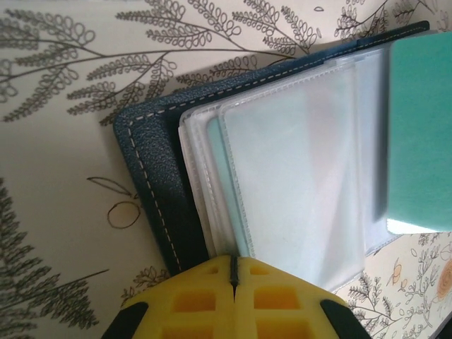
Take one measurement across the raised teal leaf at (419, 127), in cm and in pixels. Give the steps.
True span ≈ 7.7 cm
Opposite edges: (419, 36), (419, 226)
Apparent span = 226 - 36 = 190 px
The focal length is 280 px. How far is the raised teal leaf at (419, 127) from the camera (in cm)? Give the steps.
Depth = focal length * true span / apparent span = 280 * 7.7 / 190 = 11.3 cm
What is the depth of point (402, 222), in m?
0.123
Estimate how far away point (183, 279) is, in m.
0.074
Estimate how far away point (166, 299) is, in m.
0.066
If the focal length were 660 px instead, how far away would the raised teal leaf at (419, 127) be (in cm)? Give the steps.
Depth = focal length * true span / apparent span = 660 * 7.7 / 190 = 26.7 cm
